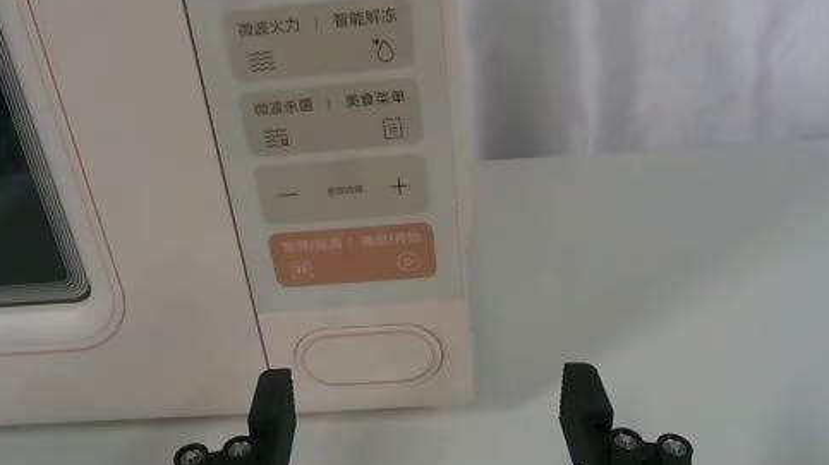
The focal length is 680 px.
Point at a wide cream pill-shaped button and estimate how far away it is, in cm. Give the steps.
Position in the image: (371, 356)
Edges: (296, 355), (441, 355)
Apparent span = 441 - 296 = 145 px
Physical span ~ 5.7 cm
Distance = focal length * physical span / apparent span = 680 * 5.7 / 145 = 26.7 cm
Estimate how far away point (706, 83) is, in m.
0.561
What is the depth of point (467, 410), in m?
0.291
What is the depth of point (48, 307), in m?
0.266
